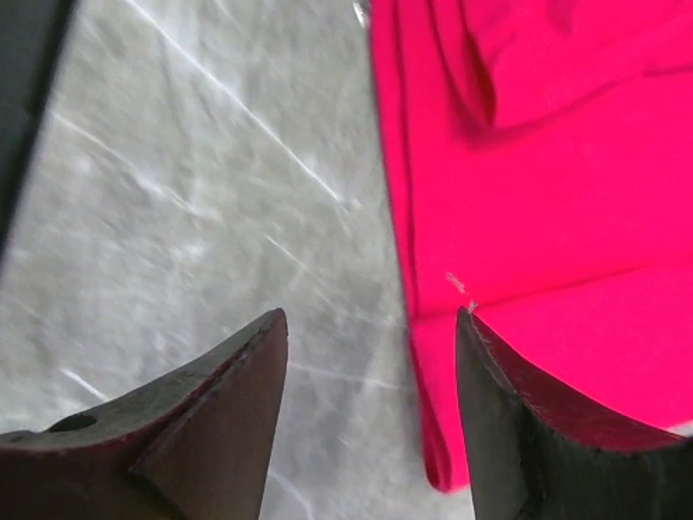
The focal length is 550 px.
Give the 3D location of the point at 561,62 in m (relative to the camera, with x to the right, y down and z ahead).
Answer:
(0.063, -0.058, 0.157)

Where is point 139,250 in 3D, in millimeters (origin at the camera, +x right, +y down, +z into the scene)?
(-63, -3, 174)

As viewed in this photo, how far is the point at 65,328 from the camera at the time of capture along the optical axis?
177 mm

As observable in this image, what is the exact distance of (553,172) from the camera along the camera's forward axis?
184 millimetres

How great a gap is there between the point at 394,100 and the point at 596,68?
61mm

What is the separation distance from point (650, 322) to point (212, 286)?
0.162 meters

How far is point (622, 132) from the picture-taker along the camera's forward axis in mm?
184

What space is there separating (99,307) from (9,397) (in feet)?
0.134

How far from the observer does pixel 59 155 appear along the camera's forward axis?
163 millimetres

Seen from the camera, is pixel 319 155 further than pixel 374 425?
No

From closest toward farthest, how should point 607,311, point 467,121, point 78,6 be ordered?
1. point 78,6
2. point 467,121
3. point 607,311

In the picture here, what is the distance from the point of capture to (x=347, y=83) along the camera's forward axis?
16.8 cm

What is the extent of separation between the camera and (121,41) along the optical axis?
0.157m

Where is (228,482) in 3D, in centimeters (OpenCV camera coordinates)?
(-2.0, 3.9, 9.8)

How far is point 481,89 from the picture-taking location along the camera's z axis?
6.32 inches

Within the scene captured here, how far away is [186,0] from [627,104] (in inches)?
5.68

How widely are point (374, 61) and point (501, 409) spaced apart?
0.118 meters

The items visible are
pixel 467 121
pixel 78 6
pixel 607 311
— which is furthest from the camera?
pixel 607 311

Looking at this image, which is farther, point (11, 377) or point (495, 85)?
point (11, 377)

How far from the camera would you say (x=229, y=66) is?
0.533 feet

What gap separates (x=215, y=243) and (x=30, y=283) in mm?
55

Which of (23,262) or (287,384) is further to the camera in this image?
(287,384)

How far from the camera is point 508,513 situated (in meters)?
0.080
